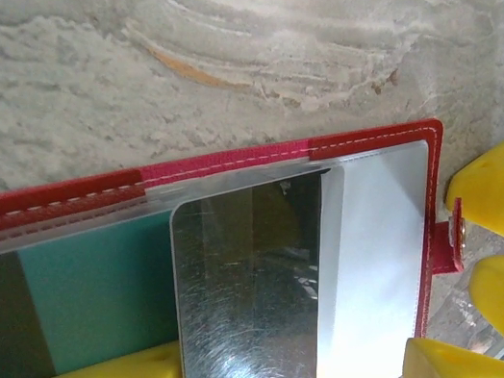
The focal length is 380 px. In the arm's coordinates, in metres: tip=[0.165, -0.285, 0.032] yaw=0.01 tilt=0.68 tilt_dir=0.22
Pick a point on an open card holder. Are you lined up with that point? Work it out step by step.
Open card holder: at (228, 163)
Spot straight below the gripper: (292, 348)
Offset right in the picture ≈ -0.008 m
Offset up in the picture ≈ 0.046 m
Picture right, in the arm's axes = (cos(yaw), sin(yaw)) = (cos(0.01), sin(0.01)) = (1.000, 0.010)
Picture up, in the arm's axes = (-sin(yaw), cos(yaw)) = (-0.010, 1.000)
Move = offset right × picture right + offset up × picture up = -0.008 × (1.000, 0.010) + 0.046 × (-0.010, 1.000) = (-0.008, 0.046) m
Target = tip + move = (0.165, -0.285) + (-0.008, 0.046) = (0.157, -0.239) m
Distance to move = √((-0.008)² + 0.046²) = 0.047 m
Lined up (within 0.02 m)? 0.047 ≥ 0.02, so no
